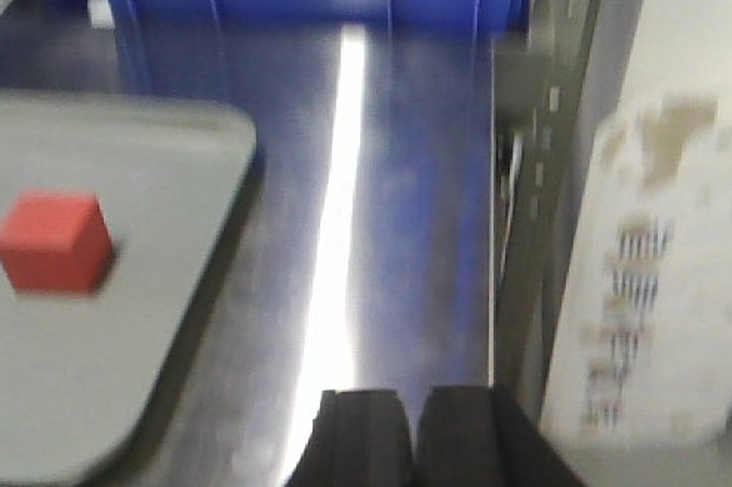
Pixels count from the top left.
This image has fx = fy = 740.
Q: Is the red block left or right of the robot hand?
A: left
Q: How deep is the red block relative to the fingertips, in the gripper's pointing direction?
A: roughly 20.8 centimetres
